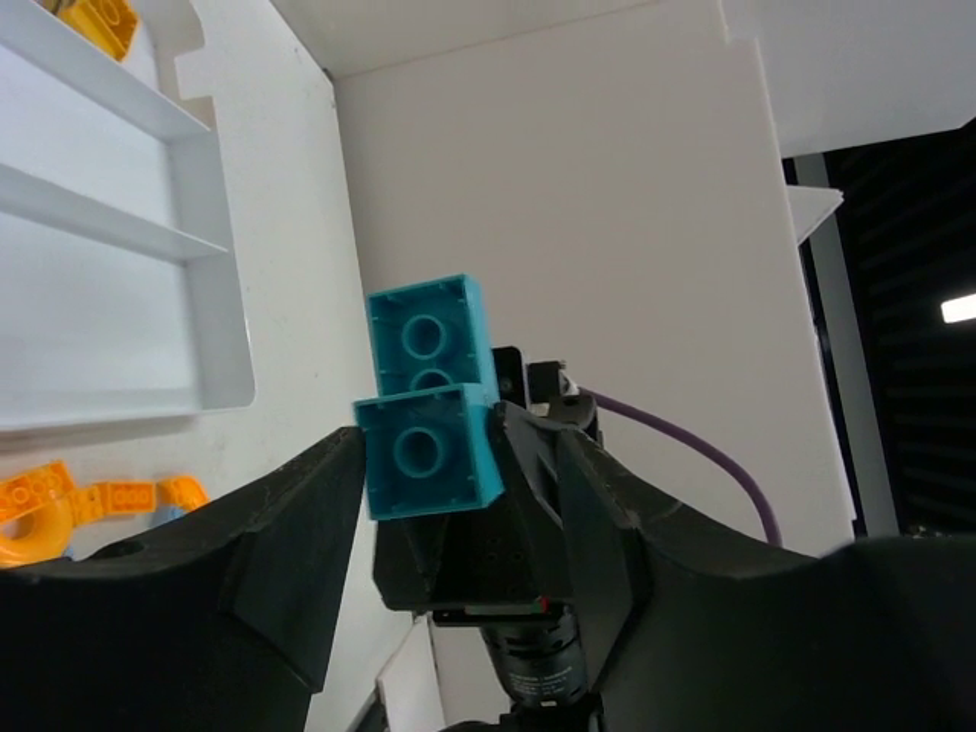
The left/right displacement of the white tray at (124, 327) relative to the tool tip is 19 cm left.
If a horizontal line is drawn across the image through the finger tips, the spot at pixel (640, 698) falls below it.
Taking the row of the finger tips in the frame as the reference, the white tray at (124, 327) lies above it.
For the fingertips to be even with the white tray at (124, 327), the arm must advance 14 cm.
